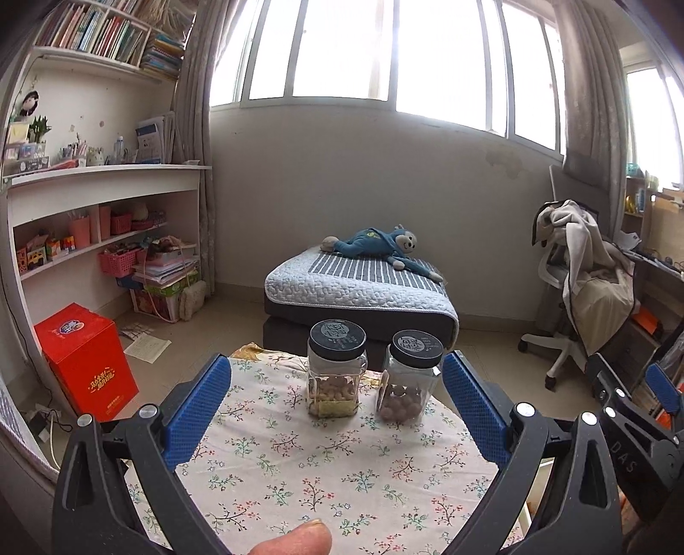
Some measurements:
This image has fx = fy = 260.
What's the distance to the spot at (401, 297) from the camera position (m)? No need to be exact. Tell me briefly.
The spot at (401, 297) sits about 0.70 m away.
What's the distance to the spot at (529, 232) from the camera position (m)? No need to be exact. Tell me briefly.
The spot at (529, 232) sits about 1.13 m away.
What's the distance to the spot at (277, 446) from the camera position (m)? No need to be exact. Tell me briefly.
The spot at (277, 446) sits about 0.36 m away.
What's the distance to the spot at (282, 385) from the camera position (m)? No need to be exact. Tell me briefly.
The spot at (282, 385) sits about 0.50 m away.
